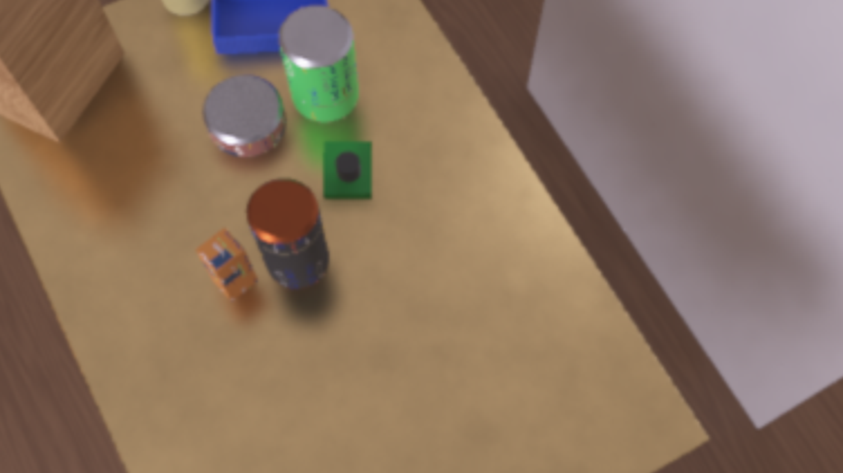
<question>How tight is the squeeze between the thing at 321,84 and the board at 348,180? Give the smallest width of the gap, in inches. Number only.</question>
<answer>1</answer>
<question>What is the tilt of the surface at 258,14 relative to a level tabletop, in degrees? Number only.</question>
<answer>0</answer>
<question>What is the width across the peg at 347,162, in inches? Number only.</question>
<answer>1</answer>
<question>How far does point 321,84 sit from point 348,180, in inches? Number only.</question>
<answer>4</answer>
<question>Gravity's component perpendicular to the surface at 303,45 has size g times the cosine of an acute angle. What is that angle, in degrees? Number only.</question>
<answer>1</answer>
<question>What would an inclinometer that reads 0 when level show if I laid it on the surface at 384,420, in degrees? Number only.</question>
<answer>0</answer>
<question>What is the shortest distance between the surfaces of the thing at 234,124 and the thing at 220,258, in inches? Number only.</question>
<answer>5</answer>
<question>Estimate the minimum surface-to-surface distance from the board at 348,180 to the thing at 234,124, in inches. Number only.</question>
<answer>2</answer>
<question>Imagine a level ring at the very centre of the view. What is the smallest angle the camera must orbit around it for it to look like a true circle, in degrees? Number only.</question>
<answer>24</answer>
